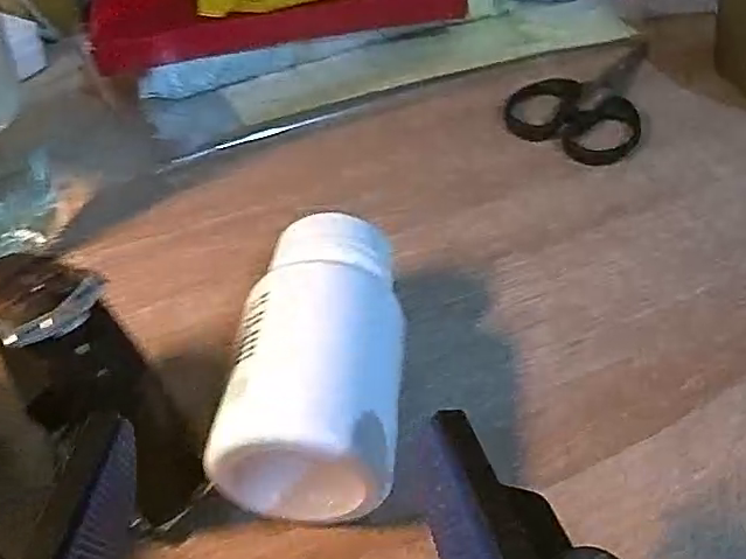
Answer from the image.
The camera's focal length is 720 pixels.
For the white pill bottle, the stationary target, which direction must the black wristwatch be moved horizontally in the image?
A) left
B) right
Answer: B
Is the white pill bottle broader than 3.1 inches?
A) No
B) Yes
Answer: A
